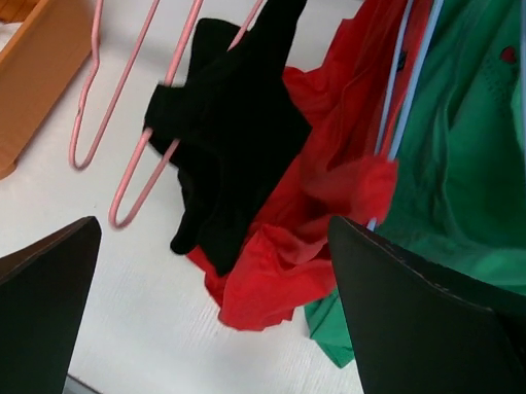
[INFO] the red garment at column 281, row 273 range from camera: 17.4in
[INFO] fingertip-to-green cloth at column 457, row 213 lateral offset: right 8.3in
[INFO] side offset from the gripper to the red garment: right 2.9in
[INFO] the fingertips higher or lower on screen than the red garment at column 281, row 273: higher
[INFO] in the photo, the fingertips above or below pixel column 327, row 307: above
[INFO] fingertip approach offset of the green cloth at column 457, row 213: 4.6in
